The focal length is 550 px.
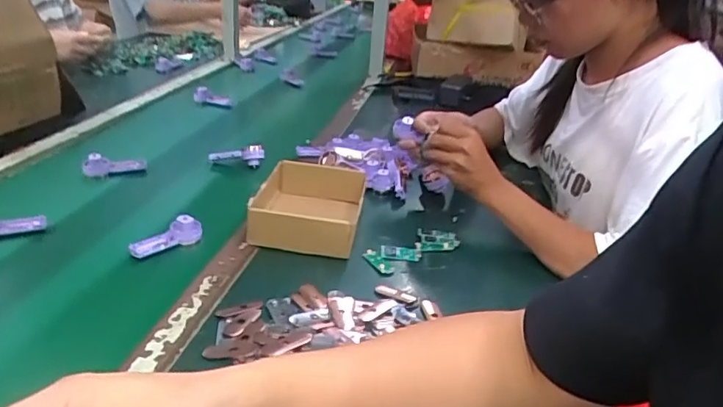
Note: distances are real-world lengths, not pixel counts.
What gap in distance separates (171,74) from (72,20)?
274mm

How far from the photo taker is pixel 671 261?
0.283 meters

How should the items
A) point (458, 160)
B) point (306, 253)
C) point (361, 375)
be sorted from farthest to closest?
point (458, 160), point (306, 253), point (361, 375)

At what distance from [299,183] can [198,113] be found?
0.493m

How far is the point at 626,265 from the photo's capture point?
328mm

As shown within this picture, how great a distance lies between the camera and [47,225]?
0.677m

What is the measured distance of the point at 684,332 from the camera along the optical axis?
27.3 centimetres

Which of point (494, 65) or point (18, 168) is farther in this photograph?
point (494, 65)

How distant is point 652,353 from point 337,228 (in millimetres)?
416

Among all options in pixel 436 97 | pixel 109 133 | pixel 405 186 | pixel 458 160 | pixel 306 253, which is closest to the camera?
pixel 306 253

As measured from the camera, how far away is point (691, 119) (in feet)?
2.069

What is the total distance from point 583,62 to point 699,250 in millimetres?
625

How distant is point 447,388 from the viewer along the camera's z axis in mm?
377

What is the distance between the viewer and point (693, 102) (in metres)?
0.636

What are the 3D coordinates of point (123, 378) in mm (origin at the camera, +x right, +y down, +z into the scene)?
(-129, 94, 294)

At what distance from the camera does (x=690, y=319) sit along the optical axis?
26.8cm

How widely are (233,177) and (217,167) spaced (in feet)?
0.111

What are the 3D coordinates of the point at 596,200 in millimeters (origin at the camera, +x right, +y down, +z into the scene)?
(320, -4, 744)

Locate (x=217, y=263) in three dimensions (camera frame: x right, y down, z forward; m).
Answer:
(-0.170, 0.071, 0.644)

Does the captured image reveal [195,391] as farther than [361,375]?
No

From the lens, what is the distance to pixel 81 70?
125.4cm

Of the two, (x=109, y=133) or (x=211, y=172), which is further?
(x=109, y=133)

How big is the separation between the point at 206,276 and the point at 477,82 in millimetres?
1081
